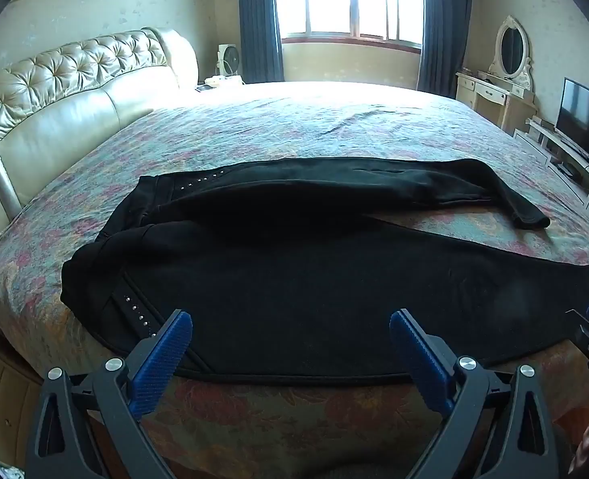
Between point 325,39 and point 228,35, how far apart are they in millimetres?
1177

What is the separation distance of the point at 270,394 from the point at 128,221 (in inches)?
14.51

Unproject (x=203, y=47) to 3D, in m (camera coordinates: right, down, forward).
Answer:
(-0.930, -2.001, 1.871)

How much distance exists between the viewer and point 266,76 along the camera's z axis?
2.525 m

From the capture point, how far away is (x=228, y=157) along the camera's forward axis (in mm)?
517

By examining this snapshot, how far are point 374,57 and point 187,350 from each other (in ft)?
11.205

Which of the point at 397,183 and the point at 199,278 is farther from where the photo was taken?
the point at 397,183

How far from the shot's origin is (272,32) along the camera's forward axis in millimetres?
2136

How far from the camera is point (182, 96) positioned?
4.150 feet

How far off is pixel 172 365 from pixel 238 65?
3051mm

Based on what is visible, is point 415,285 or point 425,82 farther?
point 425,82

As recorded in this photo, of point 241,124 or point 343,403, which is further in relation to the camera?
point 241,124

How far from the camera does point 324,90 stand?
1.098 metres

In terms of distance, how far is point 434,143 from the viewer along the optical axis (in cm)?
58.4

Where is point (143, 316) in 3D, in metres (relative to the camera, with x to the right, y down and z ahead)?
(-0.164, 0.083, 0.223)

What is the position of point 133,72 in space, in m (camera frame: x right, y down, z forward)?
(-0.839, -0.884, 0.875)

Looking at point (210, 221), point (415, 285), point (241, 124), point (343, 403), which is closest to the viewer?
point (343, 403)

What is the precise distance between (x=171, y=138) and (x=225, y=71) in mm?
2104

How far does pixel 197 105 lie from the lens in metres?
1.007

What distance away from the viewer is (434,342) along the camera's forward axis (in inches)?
3.06

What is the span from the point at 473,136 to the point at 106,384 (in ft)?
3.431

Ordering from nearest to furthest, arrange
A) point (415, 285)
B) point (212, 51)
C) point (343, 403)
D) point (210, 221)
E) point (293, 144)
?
point (343, 403) < point (415, 285) < point (210, 221) < point (293, 144) < point (212, 51)

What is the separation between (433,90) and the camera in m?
2.342
